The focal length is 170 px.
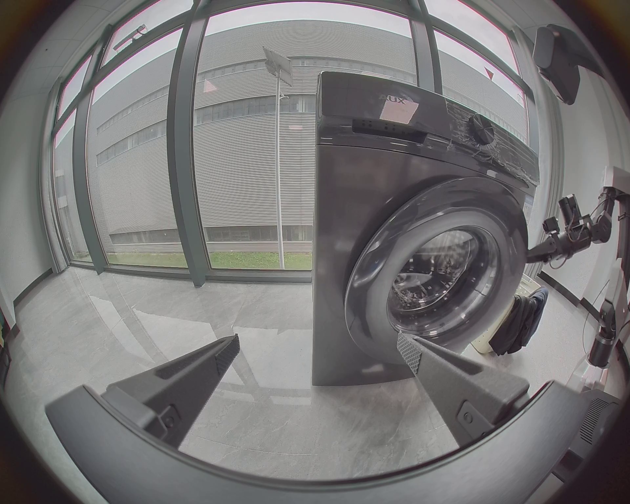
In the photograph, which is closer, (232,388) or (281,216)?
(232,388)

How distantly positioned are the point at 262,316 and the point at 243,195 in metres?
0.709

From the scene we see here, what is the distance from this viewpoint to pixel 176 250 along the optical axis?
3.489ft

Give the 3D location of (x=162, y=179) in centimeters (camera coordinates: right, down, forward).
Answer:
(-100.3, -48.2, 84.4)

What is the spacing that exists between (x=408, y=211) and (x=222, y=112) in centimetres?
112.6

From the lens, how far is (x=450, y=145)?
0.662ft

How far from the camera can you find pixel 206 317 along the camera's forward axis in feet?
2.620

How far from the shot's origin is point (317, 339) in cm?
38.8

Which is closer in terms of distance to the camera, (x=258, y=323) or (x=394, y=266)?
(x=394, y=266)

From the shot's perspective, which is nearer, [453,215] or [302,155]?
[453,215]

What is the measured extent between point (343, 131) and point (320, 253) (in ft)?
0.645

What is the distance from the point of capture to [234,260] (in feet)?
3.750

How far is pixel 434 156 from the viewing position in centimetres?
21.6

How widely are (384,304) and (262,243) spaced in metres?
0.926

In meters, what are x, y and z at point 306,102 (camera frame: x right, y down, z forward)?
(-0.041, -0.814, 0.741)

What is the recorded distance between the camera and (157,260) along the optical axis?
109.6cm

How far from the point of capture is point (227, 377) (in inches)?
20.49
